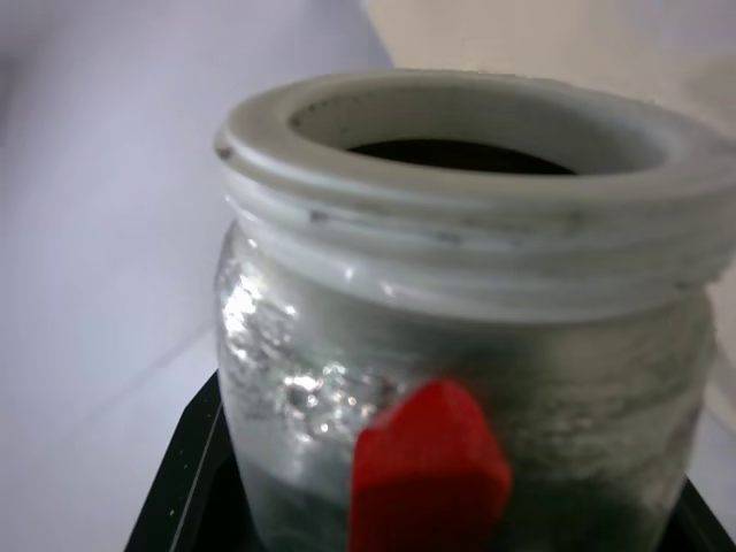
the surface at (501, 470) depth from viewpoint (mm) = 57
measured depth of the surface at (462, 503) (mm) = 50
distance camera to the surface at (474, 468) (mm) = 54
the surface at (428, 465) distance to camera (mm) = 53
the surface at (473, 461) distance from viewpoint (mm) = 55
